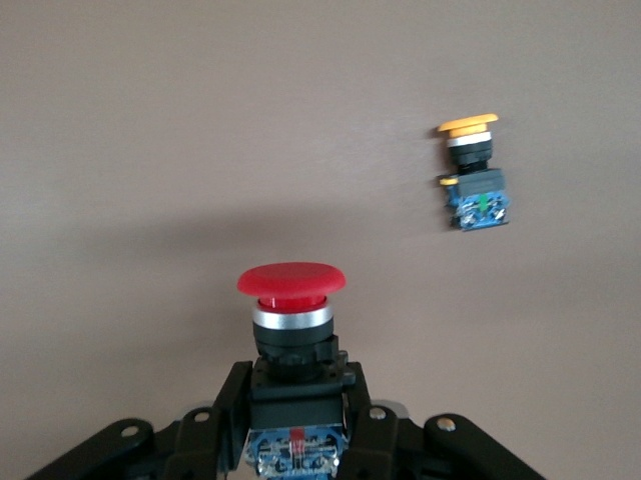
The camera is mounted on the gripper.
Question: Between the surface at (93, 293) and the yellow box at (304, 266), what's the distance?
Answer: I can't answer that: there isn't a yellow box in the photo.

Question: Is an orange-yellow cap in the frame? Reply YES or NO.
Answer: YES

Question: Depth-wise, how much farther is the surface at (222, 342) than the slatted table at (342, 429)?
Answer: I can't see the slatted table here.

Question: What's the range from the camera to the surface at (222, 326)?
Answer: About 12.0 inches.

